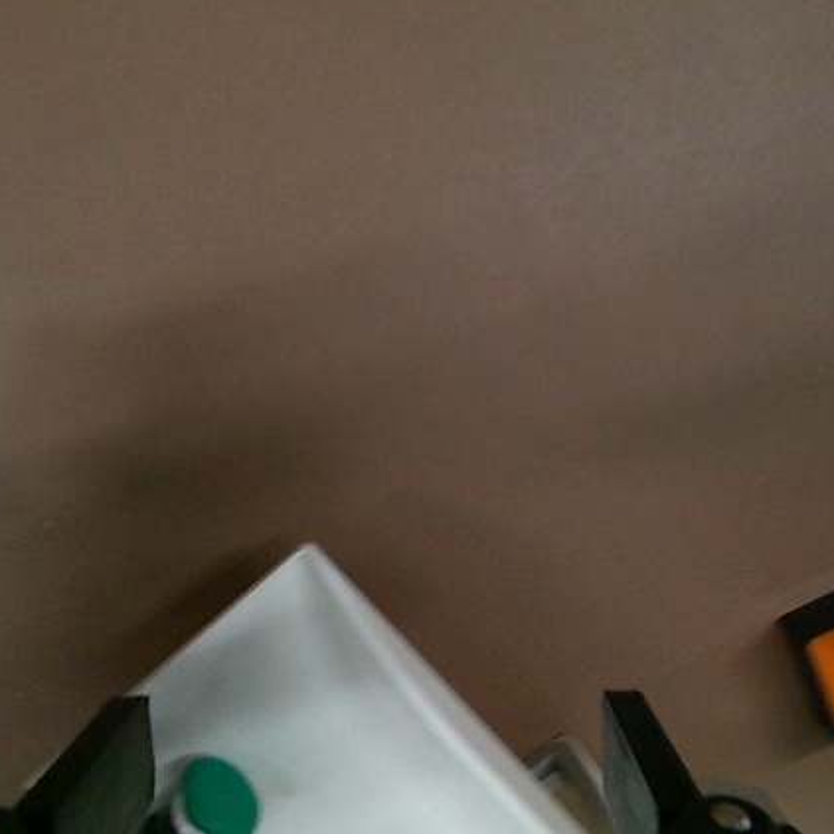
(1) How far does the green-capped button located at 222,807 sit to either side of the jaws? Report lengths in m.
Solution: Estimate: 0.079 m left.
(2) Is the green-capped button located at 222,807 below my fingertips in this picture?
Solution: Yes.
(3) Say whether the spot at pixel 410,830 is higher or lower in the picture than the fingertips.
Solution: In the picture, the spot at pixel 410,830 appears lower than the fingertips.
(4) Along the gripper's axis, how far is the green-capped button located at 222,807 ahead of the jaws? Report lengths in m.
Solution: About 0.159 m, forward only.
